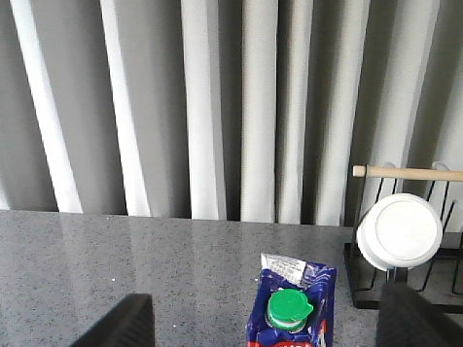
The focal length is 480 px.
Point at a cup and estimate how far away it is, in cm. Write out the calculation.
Position in the image: (399, 232)
Endpoints: (382, 200), (415, 266)
Size in pixels = √((415 - 382)² + (266 - 200)²) = 74 px
Physical size ≈ 8.4 cm
Depth = focal length · physical size / size in pixels = 480 · 8.4 / 74 = 54.5 cm
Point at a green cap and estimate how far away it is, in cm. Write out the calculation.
Position in the image: (289, 310)
Endpoints: (284, 330), (294, 289)
Size in pixels = √((294 - 284)² + (330 - 289)²) = 42 px
Physical size ≈ 3.1 cm
Depth = focal length · physical size / size in pixels = 480 · 3.1 / 42 = 35.4 cm
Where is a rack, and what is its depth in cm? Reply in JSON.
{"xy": [367, 279], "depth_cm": 67.7}
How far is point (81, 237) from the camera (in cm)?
73.8
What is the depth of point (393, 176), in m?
0.602
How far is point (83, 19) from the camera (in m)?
0.669
